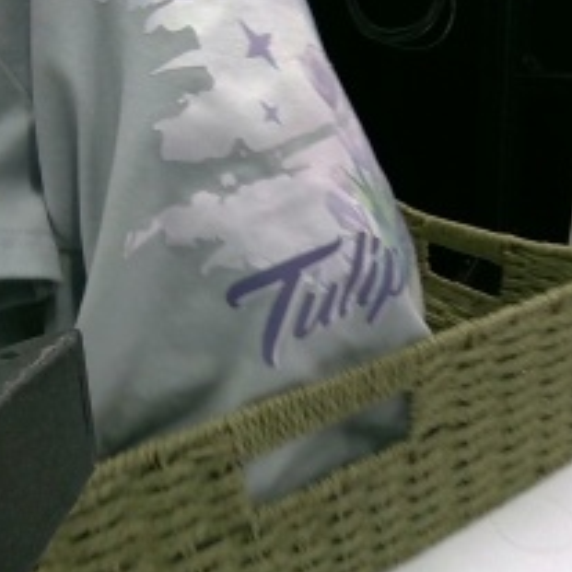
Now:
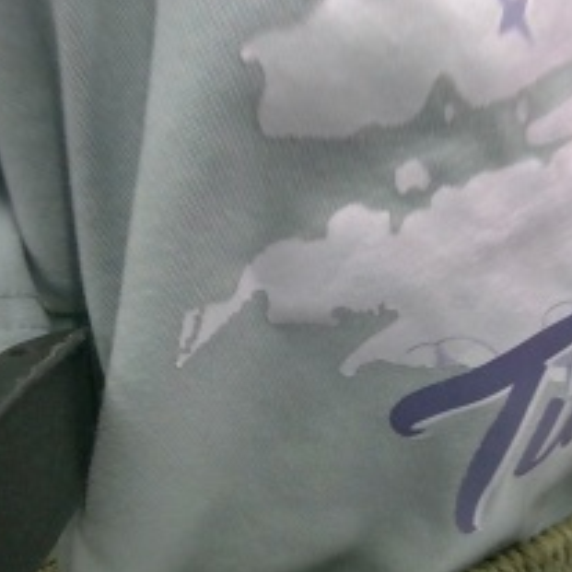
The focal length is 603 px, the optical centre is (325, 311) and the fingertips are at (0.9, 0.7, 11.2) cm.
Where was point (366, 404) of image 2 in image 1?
[214, 290]
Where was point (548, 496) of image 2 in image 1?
[322, 362]
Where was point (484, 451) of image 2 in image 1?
[273, 318]
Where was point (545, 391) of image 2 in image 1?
[302, 287]
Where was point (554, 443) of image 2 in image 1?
[315, 321]
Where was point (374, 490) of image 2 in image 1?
[221, 340]
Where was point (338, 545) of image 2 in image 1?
[204, 374]
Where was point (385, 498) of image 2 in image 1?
[226, 345]
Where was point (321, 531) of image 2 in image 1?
[195, 365]
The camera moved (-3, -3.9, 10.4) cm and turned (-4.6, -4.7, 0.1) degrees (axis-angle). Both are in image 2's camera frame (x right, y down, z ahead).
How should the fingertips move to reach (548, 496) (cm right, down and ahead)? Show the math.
Same point in image 1: (322, 362)
Lens distortion: small
Without the rotation = (322, 362) rotated by (4.6, 4.7, -0.1) degrees = (372, 313)
Parallax in y = 313 - 496 = -183 px
Pixels from centre = 313 - 311 = 2 px
Depth = (focal length * move down - pixels from centre * move ahead) / parallax = (603 * (-3.9) - 2 * 10.4) / (-183) = (-2351.7 - 20.8) / (-183) = -2372.5 / (-183) = 13.0 cm
Right of the camera = (x - centre x) * depth / focal length = (548 - 325) * 13.0 / 603 = 4.8 cm
Down from the camera = (y - centre y) * depth / focal length = (496 - 311) * 13.0 / 603 = 4.0 cm
Offset = (right, down, depth) - fingertips = (4.8, 4.0, 13.0) - (0.9, 0.7, 11.2) = (3.9, 3.3, 1.8) cm
Is that point where the fingertips would close? no
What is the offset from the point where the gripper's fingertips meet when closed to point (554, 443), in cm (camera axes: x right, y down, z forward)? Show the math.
Same point in image 1: (315, 321)
Lens distortion: small
Without the rotation = (315, 321) rotated by (4.6, 4.7, -0.1) degrees = (365, 272)
Parallax in x = 365 - 554 = -189 px
Pixels from centre = 365 - 325 = 40 px
Depth = (focal length * move right - pixels from centre * move ahead) / parallax = (603 * (-3) - 40 * 10.4) / (-189) = (-1809 - 416) / (-189) = -2225 / (-189) = 11.8 cm
Right of the camera = (x - centre x) * depth / focal length = (554 - 325) * 11.8 / 603 = 4.5 cm
Down from the camera = (y - centre y) * depth / focal length = (443 - 311) * 11.8 / 603 = 2.6 cm
Offset = (right, down, depth) - fingertips = (4.5, 2.6, 11.8) - (0.9, 0.7, 11.2) = (3.6, 1.9, 0.6) cm
Is that point where the fingertips would close? no
